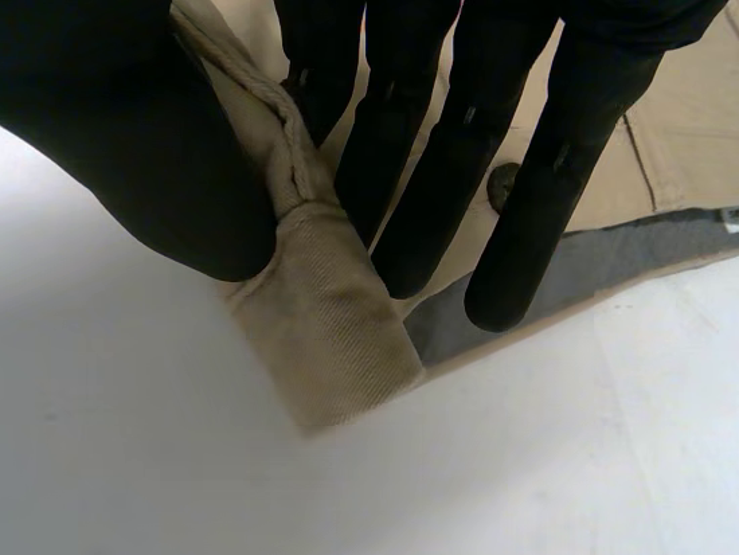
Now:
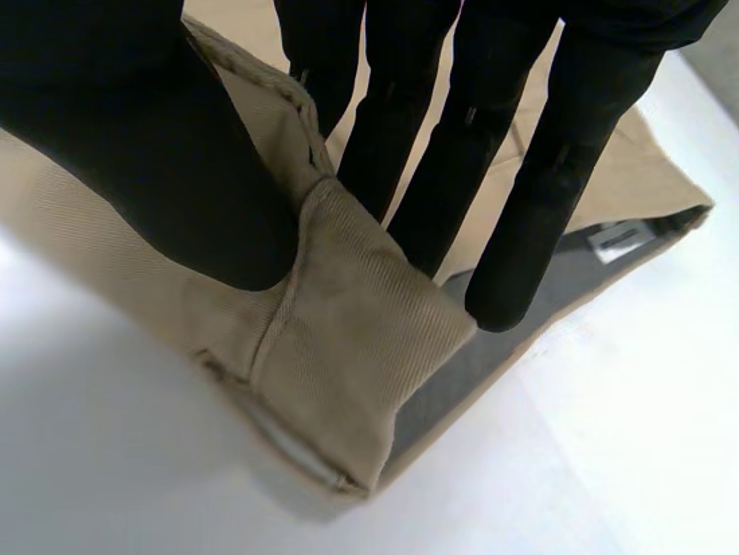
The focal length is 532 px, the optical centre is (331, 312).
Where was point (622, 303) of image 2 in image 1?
[737, 277]
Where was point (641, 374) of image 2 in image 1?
[734, 355]
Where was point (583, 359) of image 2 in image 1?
[671, 323]
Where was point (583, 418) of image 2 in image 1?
[652, 381]
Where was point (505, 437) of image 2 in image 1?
[562, 376]
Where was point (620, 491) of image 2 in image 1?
[670, 461]
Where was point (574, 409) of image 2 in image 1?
[645, 369]
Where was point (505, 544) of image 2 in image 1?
[532, 474]
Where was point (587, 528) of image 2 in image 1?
[623, 486]
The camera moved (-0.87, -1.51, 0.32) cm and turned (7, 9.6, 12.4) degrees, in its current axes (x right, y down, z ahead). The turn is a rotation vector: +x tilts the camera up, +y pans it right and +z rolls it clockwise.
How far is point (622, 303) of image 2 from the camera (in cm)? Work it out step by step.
Match in image 1: (737, 277)
Lens distortion: small
Corrected for the turn = (737, 277) rotated by (-7, -9.6, -12.4) degrees = (601, 274)
Disparity in y = 274 - 303 = -29 px
Pixels from centre = 274 - 312 = -38 px
Depth = (focal length · move down - pixels from centre · move ahead) / disparity = (532 · (-1.51) - (-38) · 0.32) / (-29) = (-803.32 - (-12.16)) / (-29) = -791.16 / (-29) = 27.3 cm
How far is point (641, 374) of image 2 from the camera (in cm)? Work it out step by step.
Match in image 1: (734, 355)
Lens distortion: small
Corrected for the turn = (734, 355) rotated by (-7, -9.6, -12.4) degrees = (618, 342)
Disparity in y = 342 - 374 = -32 px
Pixels from centre = 342 - 312 = 30 px
Depth = (focal length · move down - pixels from centre · move ahead) / disparity = (532 · (-1.51) - 30 · 0.32) / (-32) = (-803.32 - 9.6) / (-32) = -812.92 / (-32) = 25.4 cm
